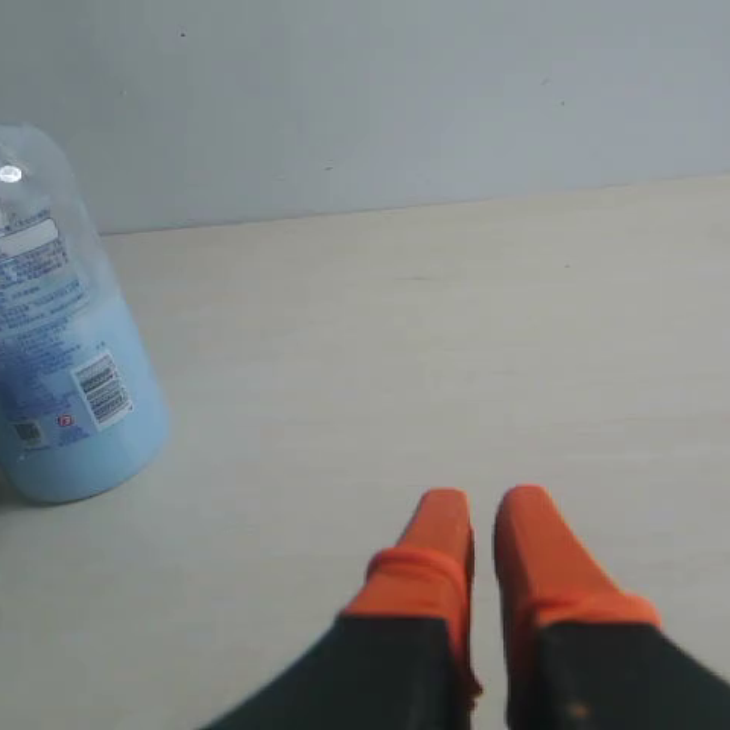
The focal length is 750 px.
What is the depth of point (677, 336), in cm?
47.4
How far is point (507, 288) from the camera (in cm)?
54.6
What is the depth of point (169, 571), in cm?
35.2
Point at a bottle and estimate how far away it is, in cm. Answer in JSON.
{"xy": [61, 367], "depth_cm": 36.0}
